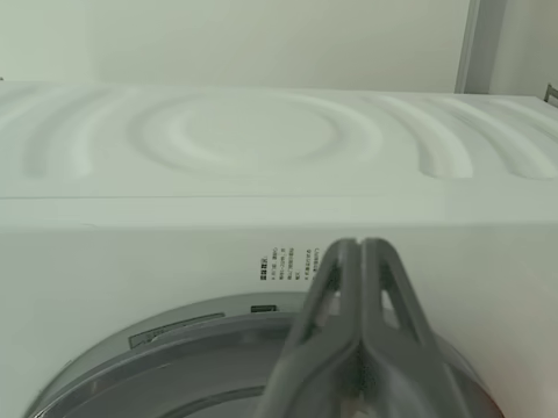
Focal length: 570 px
[request] How much distance separates the camera from the spot at pixel (x=471, y=181) (cm)?
[reply] 53.3 centimeters
[request] I want to know how far the spot at pixel (x=199, y=232) is from the camera. (in cm)
[reply] 43.6 centimeters
[request] distance from camera to the spot at pixel (x=536, y=380) (cm)?
[reply] 50.1 centimeters
[request] For this image, determine the depth of the spot at pixel (x=480, y=295). (in cm)
[reply] 46.4 centimeters
[request] Please verify whether the lens is less than 20 centimeters from the spot at pixel (x=481, y=308). Write 1 for yes and 0 for no.
[reply] 0
[request] Do you think the spot at pixel (x=509, y=65) or the spot at pixel (x=265, y=347) is closer to the camera?
[reply] the spot at pixel (x=265, y=347)
